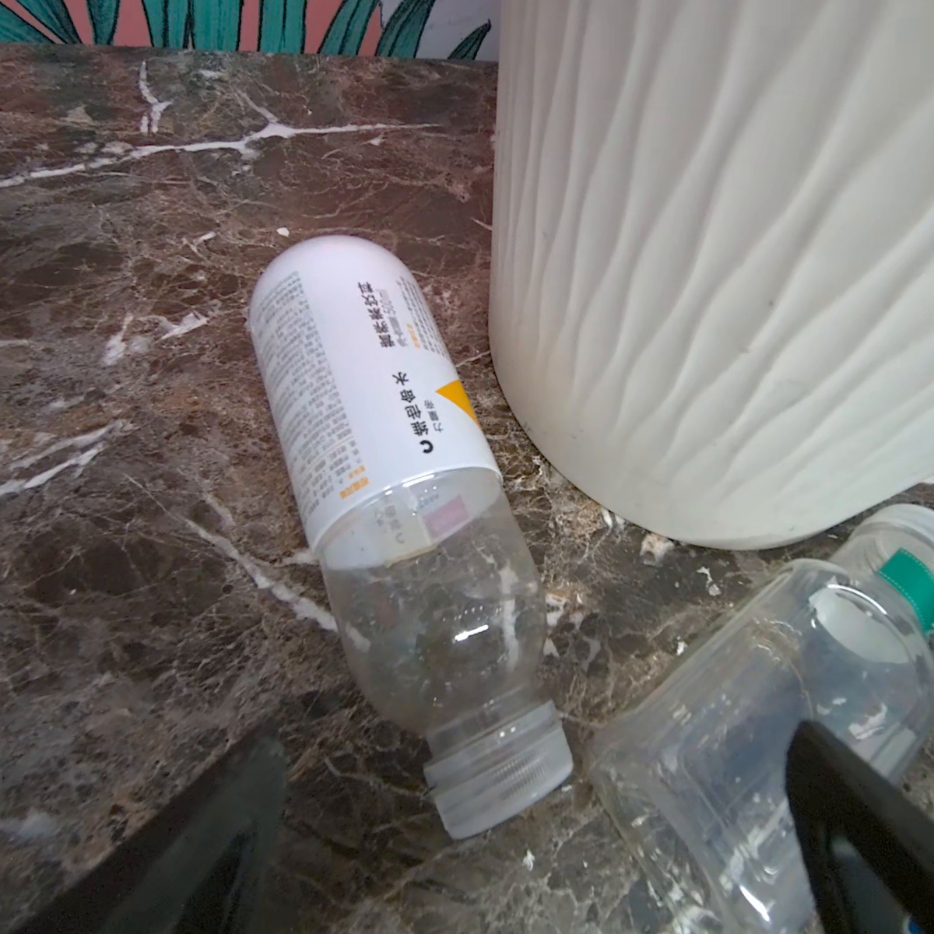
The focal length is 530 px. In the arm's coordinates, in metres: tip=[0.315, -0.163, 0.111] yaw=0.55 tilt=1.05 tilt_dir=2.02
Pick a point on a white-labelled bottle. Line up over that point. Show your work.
White-labelled bottle: at (409, 523)
Spot straight below the gripper: (493, 774)
Error right in the image ≈ -0.029 m
Error up in the image ≈ 0.059 m
Image right, in the arm's axes = (cos(yaw), sin(yaw)) = (cos(0.55), sin(0.55)) = (0.853, 0.523)
Image up, in the arm's axes = (-sin(yaw), cos(yaw)) = (-0.523, 0.853)
Move = error right × image right + error up × image up = -0.029 × (0.853, 0.523) + 0.059 × (-0.523, 0.853) = (-0.056, 0.035) m
Goal = tip + move = (0.315, -0.163) + (-0.056, 0.035) = (0.259, -0.128) m
Length of the move = √((-0.056)² + 0.035²) = 0.066 m
Lined up before the move (within 0.02 m)? 0.066 ≥ 0.02, so no
